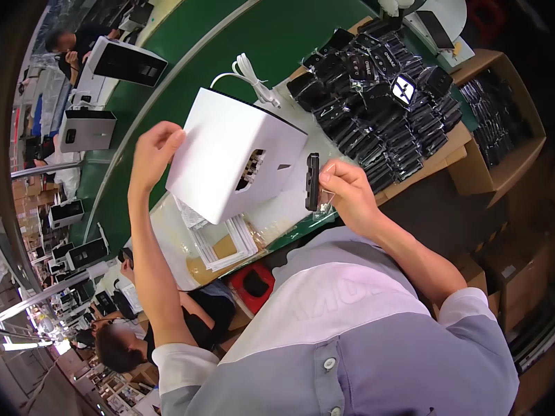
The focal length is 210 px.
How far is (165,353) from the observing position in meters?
0.227

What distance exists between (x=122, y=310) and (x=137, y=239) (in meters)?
1.662

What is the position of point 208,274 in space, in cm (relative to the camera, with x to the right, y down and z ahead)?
(-27.8, 26.8, 81.1)

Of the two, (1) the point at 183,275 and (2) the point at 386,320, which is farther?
(1) the point at 183,275

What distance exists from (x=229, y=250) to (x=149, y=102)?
0.784 meters

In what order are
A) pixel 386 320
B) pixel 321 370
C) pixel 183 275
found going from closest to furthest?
pixel 321 370, pixel 386 320, pixel 183 275

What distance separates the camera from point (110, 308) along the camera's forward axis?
1.378m

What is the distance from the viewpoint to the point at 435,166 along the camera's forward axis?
0.482m

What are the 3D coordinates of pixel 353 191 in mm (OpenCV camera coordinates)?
(102, -22, 274)

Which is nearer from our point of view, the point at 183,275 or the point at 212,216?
the point at 212,216

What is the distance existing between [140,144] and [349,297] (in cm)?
37.9

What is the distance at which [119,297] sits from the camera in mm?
1272

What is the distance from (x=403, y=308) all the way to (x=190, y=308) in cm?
95.8

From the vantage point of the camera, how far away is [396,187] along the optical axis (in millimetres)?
534

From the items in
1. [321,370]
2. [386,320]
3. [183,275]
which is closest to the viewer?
[321,370]

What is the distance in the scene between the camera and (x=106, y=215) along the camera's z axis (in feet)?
3.925

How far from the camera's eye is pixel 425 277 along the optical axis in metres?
0.288

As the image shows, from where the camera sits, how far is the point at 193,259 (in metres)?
0.858

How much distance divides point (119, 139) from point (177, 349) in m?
1.178

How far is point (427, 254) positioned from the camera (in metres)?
0.287

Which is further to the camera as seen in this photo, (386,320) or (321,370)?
(386,320)

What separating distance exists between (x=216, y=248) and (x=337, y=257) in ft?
1.724

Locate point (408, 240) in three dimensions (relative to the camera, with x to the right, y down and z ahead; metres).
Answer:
(0.204, 0.050, 0.287)
